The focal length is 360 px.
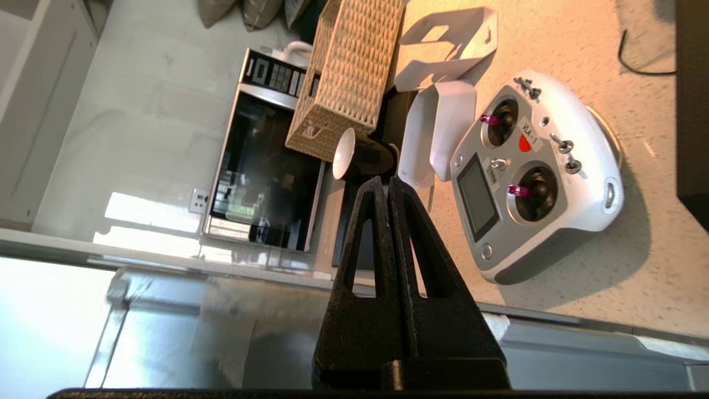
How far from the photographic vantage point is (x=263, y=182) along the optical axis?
3.179 ft

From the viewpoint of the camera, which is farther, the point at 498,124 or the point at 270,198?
the point at 270,198

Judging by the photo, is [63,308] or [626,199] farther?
[63,308]

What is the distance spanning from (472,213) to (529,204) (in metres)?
0.072

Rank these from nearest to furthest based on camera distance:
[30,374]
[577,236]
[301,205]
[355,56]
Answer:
[577,236] < [30,374] < [355,56] < [301,205]

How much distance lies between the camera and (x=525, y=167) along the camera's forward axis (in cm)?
30.0

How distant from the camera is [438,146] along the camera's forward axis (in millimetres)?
454

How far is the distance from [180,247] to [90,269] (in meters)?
0.694

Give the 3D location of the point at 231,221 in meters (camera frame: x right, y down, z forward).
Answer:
(-0.328, 0.057, 0.945)

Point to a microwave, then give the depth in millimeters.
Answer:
(266, 178), 969 millimeters

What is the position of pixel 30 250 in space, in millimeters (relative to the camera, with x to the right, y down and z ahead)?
(-532, 83, 582)

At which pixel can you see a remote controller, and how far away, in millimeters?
[532,178], 295 millimeters

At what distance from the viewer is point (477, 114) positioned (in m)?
0.467

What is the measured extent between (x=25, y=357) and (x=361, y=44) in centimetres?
77.2

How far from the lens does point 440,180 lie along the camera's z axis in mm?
503

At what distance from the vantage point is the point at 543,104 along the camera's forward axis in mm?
294

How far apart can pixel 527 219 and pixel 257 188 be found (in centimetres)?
78.6

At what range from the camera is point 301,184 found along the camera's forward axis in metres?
1.006

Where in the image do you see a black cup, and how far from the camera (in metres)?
[363,158], 0.595 metres

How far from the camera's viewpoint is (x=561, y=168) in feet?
0.868

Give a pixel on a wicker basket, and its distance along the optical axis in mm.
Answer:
(349, 78), 720 mm
